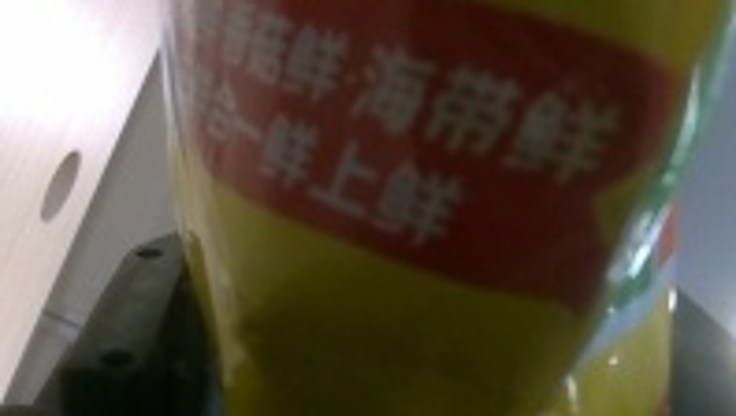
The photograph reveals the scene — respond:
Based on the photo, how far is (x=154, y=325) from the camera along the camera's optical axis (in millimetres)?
80

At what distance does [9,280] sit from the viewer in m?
0.523

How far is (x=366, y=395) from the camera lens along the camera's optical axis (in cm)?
6.0

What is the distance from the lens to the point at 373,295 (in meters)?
0.059

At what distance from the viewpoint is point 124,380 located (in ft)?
0.236

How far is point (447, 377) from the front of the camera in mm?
59

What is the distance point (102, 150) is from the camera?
590mm

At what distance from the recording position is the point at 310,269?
60 mm

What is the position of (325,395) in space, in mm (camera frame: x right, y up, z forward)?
(-3, -14, 61)

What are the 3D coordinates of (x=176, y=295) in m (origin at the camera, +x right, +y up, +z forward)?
(-0.021, -0.010, 0.086)

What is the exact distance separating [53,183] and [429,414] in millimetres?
505

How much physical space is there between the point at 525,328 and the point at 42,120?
0.431 metres
